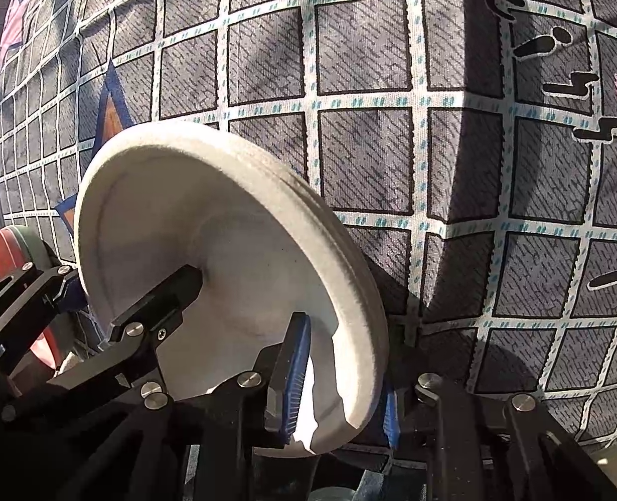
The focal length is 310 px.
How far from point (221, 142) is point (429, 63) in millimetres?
118

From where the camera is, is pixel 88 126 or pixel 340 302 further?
pixel 88 126

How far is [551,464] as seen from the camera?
0.136ft

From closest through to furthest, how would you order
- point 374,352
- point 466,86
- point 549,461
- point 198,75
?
point 549,461 < point 374,352 < point 466,86 < point 198,75

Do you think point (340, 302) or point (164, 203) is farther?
point (164, 203)

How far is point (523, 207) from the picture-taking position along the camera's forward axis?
14.0 centimetres

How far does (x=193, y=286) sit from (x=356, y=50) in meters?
0.152

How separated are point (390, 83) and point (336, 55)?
0.111 feet

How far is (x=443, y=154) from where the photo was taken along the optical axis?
5.62 inches

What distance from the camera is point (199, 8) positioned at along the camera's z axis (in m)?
0.155

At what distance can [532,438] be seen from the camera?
0.164 feet

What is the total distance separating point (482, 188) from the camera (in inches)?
5.65

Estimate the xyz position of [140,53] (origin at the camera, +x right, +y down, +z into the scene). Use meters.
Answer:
(-0.137, -0.150, 0.179)

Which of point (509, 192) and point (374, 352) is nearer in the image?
point (374, 352)

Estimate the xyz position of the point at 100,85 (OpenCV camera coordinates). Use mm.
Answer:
(-191, -143, 201)

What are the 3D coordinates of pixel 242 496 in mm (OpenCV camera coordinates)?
(-14, 47, 44)

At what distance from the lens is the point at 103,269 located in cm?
14.8

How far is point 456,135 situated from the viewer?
5.37 inches

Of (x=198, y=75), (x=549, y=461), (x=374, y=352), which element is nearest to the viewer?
(x=549, y=461)

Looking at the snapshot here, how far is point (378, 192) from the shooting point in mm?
163

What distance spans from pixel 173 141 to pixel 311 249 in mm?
54

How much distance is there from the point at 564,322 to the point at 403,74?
0.613 ft

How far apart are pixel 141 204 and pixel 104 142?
5.68 inches
